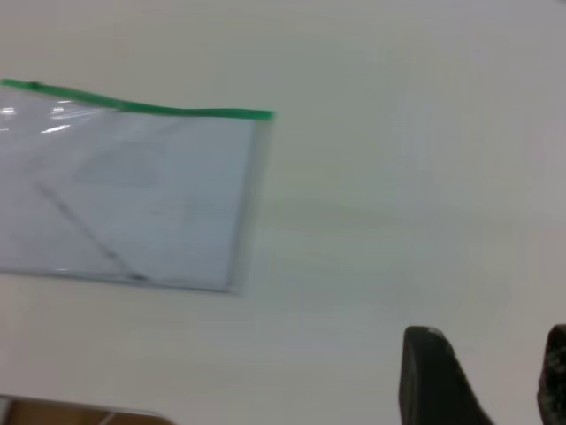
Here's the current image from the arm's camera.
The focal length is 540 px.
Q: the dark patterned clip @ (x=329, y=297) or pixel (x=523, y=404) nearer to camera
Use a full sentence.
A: I can't spot any dark patterned clip.
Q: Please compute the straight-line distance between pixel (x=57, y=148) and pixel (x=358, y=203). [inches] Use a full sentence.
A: The 3D distance between pixel (x=57, y=148) and pixel (x=358, y=203) comes to 13.8 inches.
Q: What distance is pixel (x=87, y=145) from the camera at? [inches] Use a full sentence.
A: Looking through the camera, pixel (x=87, y=145) is about 24.5 inches away.
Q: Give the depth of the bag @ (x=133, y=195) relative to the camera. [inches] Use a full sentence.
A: The bag @ (x=133, y=195) has a depth from the camera of 22.9 inches.
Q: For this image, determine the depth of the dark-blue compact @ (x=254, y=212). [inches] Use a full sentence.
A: The camera can't see the dark-blue compact from here.
